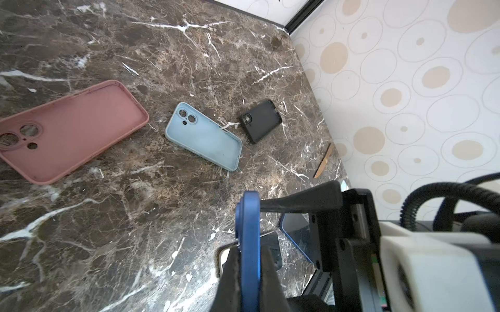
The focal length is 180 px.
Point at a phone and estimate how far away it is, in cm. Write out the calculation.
Location: (261, 119)
Edges: (253, 108), (268, 132)
Size in the image = √((268 − 253)² + (132 − 108)²) = 28 px
True size ≈ 7.2 cm
Depth = focal length × true size / size in the image = 180 × 7.2 / 28 = 46.3 cm
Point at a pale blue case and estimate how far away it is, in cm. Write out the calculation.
Location: (202, 137)
Edges: (170, 118), (240, 154)
Size in the image = √((240 − 170)² + (154 − 118)²) = 79 px
True size ≈ 15.1 cm
Depth = focal length × true size / size in the image = 180 × 15.1 / 79 = 34.4 cm
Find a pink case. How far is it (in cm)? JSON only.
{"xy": [84, 121], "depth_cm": 23.3}
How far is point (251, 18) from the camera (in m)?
0.57
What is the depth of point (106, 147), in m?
0.24
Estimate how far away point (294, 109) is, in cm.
58.1
